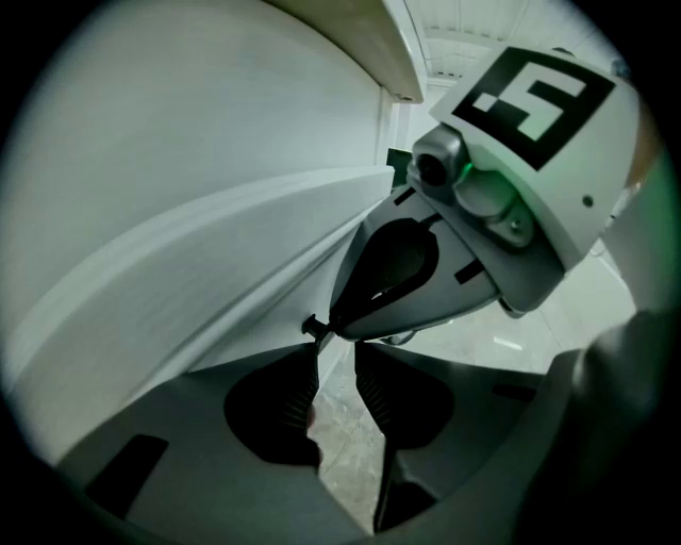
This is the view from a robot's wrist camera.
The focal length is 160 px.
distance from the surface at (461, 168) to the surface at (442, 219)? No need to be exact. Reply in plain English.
The actual distance between the surface at (461, 168) and the surface at (442, 219) is close to 32 mm.
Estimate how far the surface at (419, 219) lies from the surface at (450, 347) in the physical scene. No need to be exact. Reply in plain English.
The distance separating the surface at (450, 347) and the surface at (419, 219) is roughly 786 mm.
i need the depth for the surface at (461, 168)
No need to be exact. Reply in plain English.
From the viewpoint of this photo, the surface at (461, 168) is 65 mm away.
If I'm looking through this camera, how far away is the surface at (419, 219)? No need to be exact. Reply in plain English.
The surface at (419, 219) has a depth from the camera of 98 mm.
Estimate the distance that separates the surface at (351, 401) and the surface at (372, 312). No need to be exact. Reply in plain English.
The direct distance between the surface at (351, 401) and the surface at (372, 312) works out to 573 mm.
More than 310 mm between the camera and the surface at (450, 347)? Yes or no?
yes
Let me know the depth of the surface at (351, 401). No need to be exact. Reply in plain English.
The z-distance from the camera to the surface at (351, 401) is 465 mm.
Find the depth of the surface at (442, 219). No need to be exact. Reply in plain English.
The camera sees the surface at (442, 219) at a depth of 87 mm.
